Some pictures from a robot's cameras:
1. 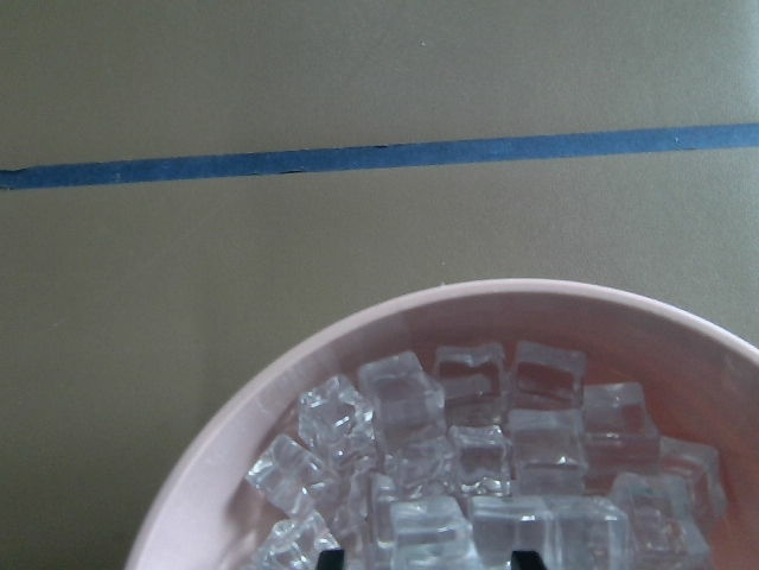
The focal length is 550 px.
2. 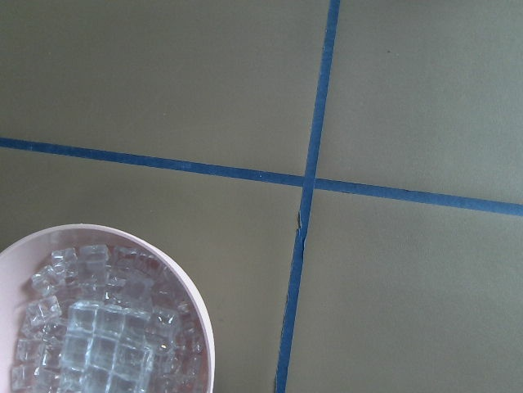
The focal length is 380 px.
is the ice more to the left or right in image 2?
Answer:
left
